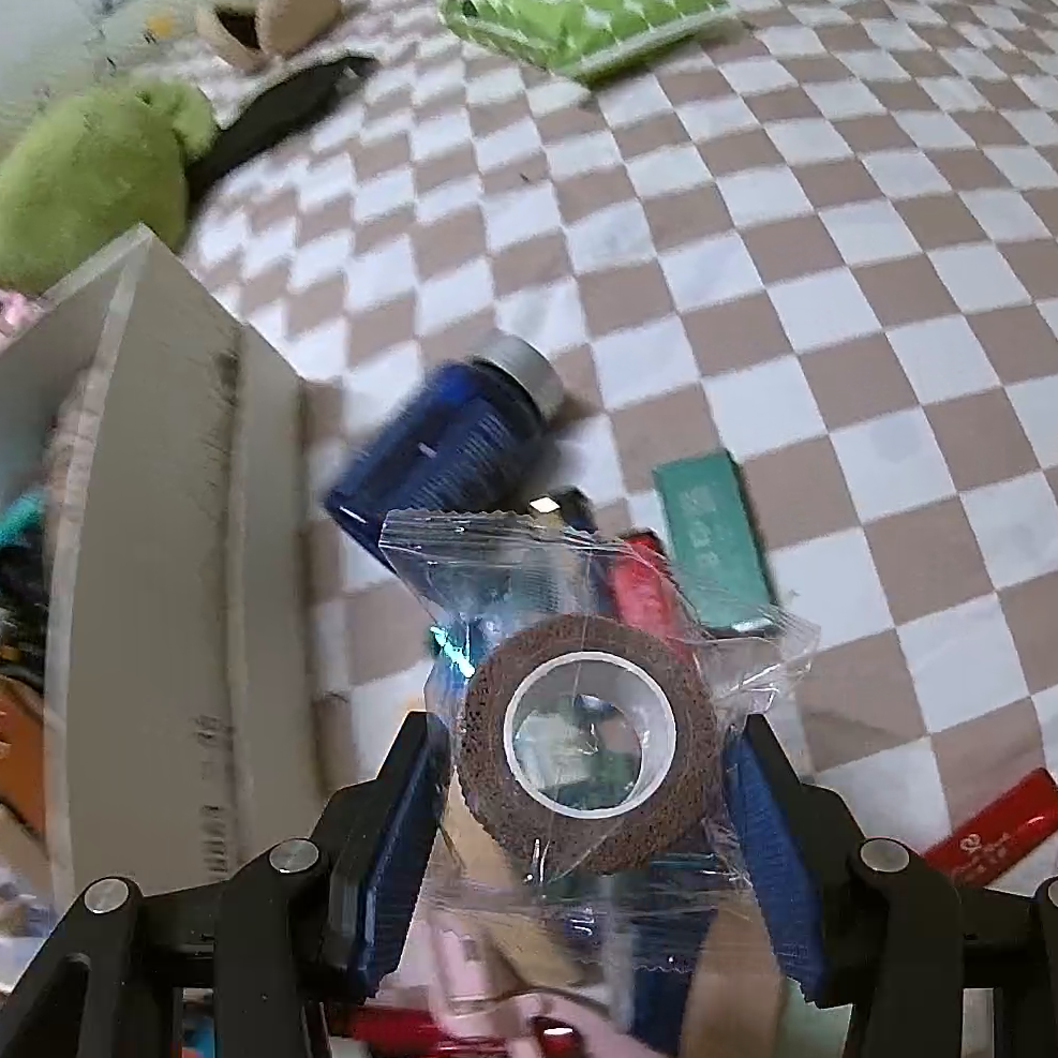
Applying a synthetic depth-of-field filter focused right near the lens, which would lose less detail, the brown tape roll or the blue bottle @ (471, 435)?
The brown tape roll

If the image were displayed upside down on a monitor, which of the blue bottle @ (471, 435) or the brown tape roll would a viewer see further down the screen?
The blue bottle

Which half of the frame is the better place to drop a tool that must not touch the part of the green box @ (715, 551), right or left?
Left

